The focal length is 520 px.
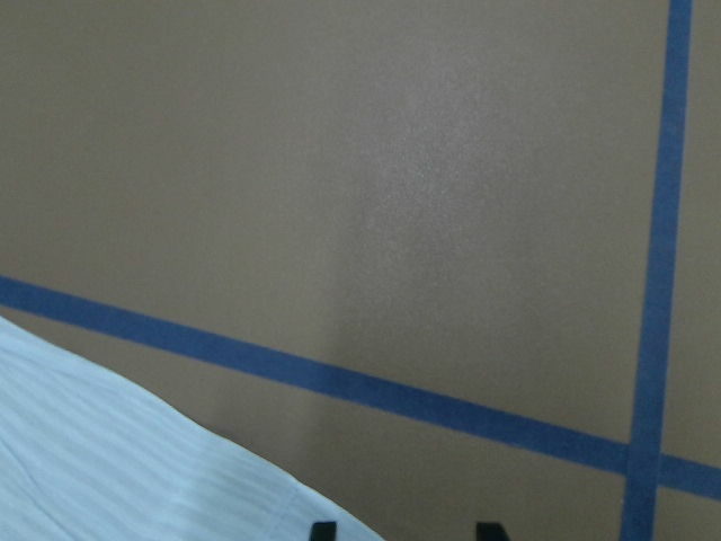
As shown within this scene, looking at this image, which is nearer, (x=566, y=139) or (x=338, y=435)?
(x=338, y=435)

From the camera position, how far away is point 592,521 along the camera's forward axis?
0.162 meters

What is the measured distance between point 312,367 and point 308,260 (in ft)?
0.127

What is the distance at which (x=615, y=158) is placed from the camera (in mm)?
205

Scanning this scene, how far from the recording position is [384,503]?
0.163 meters

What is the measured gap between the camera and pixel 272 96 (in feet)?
0.696

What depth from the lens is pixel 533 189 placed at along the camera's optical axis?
0.199 m

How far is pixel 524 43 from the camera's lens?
222 millimetres

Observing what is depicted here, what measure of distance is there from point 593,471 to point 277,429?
0.102m

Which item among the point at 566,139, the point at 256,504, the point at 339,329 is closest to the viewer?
the point at 256,504

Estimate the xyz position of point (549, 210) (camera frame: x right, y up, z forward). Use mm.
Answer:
(71, 22, 197)

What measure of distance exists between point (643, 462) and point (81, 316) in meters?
0.195

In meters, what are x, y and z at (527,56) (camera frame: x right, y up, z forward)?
(0.070, 0.090, 0.220)

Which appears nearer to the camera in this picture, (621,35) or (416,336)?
(416,336)

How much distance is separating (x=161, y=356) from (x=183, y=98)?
0.343ft

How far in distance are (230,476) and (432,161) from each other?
13.3 cm

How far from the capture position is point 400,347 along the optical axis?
0.588 ft

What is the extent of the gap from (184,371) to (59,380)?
41 millimetres

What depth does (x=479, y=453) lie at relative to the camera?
0.552ft

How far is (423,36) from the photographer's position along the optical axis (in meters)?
0.223

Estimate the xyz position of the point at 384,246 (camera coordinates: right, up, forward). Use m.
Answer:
(0.008, 0.008, 0.191)

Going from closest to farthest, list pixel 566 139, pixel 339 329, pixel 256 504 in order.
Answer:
pixel 256 504
pixel 339 329
pixel 566 139

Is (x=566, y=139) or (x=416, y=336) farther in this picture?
(x=566, y=139)
